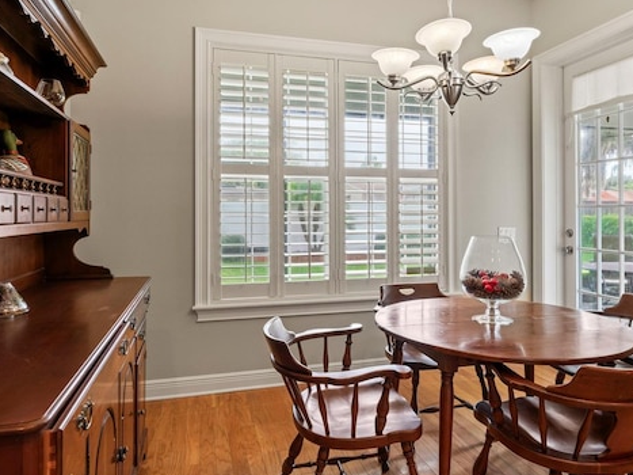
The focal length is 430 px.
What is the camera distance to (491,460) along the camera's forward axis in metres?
2.18

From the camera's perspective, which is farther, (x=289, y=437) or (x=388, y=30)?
(x=388, y=30)

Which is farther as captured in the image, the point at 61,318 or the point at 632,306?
the point at 632,306

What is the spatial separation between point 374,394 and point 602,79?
2.93 meters

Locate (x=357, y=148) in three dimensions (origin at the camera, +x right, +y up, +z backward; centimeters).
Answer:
(31, 68, -323)

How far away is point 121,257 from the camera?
2836 millimetres

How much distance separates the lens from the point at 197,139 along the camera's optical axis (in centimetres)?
288

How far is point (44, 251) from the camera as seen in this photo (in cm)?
236

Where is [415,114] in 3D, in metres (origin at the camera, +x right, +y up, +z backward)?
(0.78, 0.98, -3.36)

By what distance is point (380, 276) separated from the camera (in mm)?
3319

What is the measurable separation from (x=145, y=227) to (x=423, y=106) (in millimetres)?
2266

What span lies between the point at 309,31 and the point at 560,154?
229 cm

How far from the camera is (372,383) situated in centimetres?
205

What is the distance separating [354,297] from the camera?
324 cm

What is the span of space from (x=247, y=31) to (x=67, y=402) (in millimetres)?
2704

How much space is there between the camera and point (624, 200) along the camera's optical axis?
3009 mm

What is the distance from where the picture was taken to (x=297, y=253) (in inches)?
123

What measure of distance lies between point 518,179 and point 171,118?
111 inches

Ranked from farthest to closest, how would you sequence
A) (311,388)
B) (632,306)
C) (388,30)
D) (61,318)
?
(388,30) → (632,306) → (311,388) → (61,318)

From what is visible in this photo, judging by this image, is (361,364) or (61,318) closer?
(61,318)

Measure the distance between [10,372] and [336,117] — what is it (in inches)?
103

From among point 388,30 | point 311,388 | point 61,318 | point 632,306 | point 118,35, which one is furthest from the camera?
point 388,30

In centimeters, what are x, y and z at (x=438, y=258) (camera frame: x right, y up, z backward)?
(98, -16, -345)
